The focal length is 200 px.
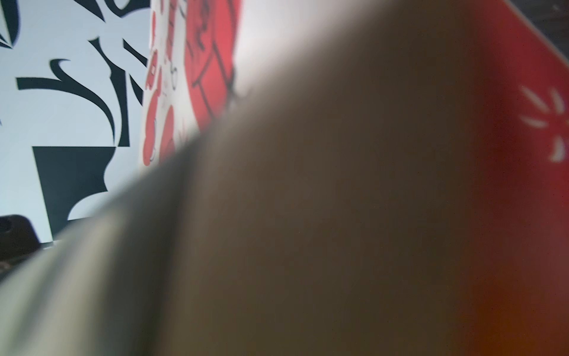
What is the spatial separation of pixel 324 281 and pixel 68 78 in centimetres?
61.6

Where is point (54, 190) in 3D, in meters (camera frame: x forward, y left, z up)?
(0.452, 0.495, -0.022)

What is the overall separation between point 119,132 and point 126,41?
0.626 feet

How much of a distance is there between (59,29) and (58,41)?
22mm

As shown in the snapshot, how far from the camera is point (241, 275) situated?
5.9 centimetres

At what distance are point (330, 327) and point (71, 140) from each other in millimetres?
620

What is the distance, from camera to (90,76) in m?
0.43

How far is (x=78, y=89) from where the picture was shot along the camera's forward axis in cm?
42.9

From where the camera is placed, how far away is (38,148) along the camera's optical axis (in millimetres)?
423

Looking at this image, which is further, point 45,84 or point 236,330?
point 45,84

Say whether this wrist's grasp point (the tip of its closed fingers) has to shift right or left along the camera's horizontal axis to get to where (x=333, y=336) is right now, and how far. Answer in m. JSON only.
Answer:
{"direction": "right", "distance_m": 0.018}

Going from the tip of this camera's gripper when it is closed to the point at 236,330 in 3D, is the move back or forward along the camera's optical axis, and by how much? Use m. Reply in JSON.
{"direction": "back", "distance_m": 0.039}

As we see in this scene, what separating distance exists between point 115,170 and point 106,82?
193 mm

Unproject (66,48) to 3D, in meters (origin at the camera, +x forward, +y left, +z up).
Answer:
(0.406, 0.420, 0.252)

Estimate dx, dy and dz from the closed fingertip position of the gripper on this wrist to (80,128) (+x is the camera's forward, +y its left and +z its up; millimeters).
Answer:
(353, 430, 160)

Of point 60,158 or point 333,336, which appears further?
point 60,158

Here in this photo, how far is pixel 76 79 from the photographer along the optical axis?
0.42 meters

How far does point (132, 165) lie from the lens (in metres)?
0.52

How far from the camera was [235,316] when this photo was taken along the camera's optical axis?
56 mm

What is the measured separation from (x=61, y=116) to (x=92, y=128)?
0.169ft

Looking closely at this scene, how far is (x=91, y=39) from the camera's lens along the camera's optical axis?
41.9 cm

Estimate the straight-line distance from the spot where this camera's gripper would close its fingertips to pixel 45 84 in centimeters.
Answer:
60.3

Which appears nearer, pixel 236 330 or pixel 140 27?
pixel 236 330

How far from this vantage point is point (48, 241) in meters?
0.47

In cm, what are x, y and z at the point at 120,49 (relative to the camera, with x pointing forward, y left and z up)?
(44.5, 34.0, 27.4)
